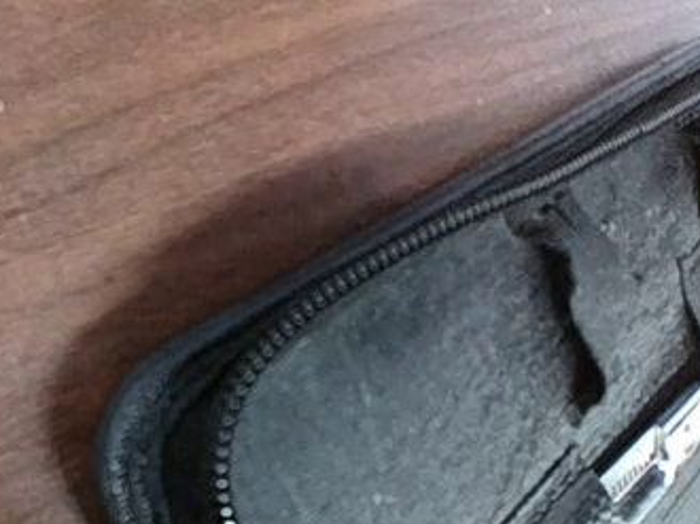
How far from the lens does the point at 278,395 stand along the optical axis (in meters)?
0.09

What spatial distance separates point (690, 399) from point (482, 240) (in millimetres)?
69

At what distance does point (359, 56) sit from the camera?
11.9 centimetres

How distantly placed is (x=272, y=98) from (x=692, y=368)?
0.356 feet

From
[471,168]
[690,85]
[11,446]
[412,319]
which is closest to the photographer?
[11,446]

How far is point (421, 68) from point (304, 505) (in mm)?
78

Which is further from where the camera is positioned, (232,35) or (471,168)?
(471,168)

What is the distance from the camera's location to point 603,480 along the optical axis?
12.6 cm

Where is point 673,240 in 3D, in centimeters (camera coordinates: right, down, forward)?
(7.1, -0.6, 14.8)

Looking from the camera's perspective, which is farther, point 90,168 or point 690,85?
point 690,85

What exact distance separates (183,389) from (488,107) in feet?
0.27

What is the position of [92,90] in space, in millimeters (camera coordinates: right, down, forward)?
(-35, -24, 93)

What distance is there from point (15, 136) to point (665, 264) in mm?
128

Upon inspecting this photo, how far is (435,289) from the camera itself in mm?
107

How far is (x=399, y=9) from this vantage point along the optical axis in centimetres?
12.6

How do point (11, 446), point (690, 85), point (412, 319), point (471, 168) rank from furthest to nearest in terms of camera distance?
point (690, 85)
point (471, 168)
point (412, 319)
point (11, 446)

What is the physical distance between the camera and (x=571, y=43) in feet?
0.50

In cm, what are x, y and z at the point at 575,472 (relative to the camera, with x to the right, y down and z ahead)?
(4.3, 3.8, 12.5)

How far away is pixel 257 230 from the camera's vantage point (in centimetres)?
10.5

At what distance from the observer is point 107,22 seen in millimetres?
95

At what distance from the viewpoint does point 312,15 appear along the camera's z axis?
115mm
